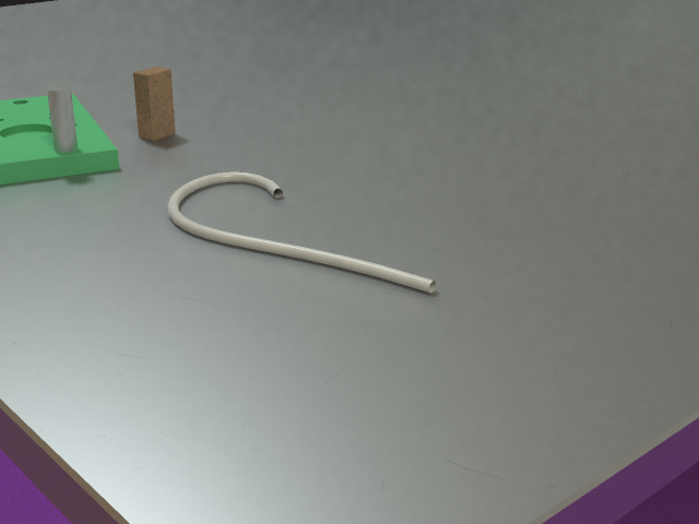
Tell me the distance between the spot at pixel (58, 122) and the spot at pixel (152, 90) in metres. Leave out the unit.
0.093
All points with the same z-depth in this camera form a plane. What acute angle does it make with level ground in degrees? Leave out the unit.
66
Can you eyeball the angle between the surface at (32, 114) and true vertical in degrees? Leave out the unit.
90
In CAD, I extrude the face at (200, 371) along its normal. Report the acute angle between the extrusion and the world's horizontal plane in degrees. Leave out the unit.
90
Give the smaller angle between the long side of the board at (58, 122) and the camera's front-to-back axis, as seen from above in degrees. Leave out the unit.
25
